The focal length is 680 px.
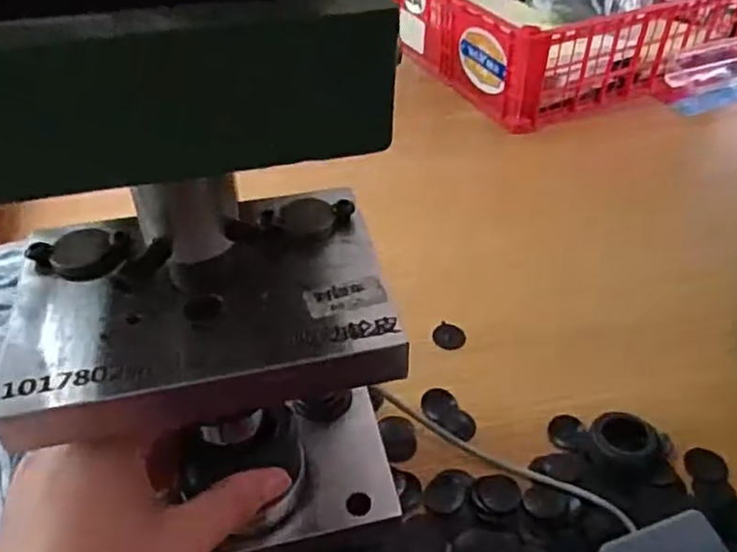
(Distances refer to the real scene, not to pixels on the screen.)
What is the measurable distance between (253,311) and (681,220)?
1.983ft

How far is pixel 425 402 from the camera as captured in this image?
539 mm

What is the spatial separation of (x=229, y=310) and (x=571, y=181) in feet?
2.030

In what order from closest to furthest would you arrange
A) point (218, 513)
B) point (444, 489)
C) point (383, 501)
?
1. point (218, 513)
2. point (383, 501)
3. point (444, 489)

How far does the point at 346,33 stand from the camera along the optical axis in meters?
0.155

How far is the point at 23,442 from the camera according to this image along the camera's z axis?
220mm

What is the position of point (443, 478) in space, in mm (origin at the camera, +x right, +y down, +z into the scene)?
(54, 145, 490)

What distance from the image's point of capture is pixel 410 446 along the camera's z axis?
1.684 feet

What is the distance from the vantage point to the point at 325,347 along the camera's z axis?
9.31 inches

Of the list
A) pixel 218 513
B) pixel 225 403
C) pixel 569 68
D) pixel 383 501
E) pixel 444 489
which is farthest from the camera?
pixel 569 68

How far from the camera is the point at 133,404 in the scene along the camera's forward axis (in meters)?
0.227

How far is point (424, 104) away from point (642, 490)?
1.790ft

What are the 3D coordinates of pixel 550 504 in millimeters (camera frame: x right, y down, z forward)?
(127, 160, 478)

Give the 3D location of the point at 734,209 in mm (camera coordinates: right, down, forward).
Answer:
(387, -71, 713)

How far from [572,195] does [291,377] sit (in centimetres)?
59.9

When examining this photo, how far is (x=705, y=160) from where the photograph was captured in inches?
31.77

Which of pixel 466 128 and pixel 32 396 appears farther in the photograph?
pixel 466 128

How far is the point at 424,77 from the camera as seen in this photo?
3.088ft

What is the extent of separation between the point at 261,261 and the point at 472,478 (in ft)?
0.978

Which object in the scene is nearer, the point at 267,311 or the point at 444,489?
the point at 267,311

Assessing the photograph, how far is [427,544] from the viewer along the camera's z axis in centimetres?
45.8

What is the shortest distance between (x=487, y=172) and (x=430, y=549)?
464mm

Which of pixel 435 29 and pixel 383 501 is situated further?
pixel 435 29
